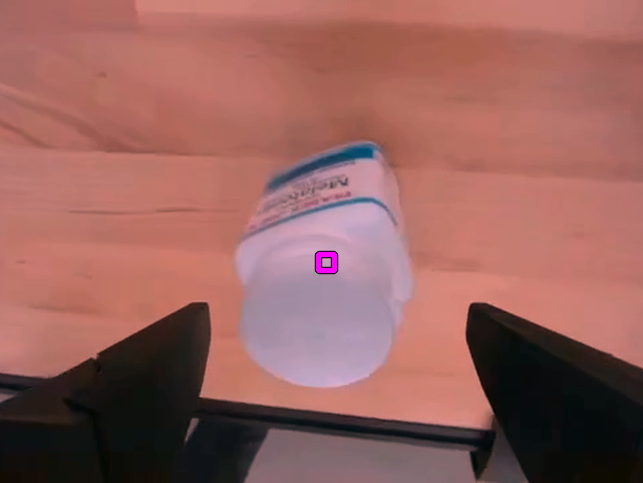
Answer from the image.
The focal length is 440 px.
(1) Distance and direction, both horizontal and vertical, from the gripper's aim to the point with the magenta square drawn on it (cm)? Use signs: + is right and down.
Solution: -0.5, -1.7
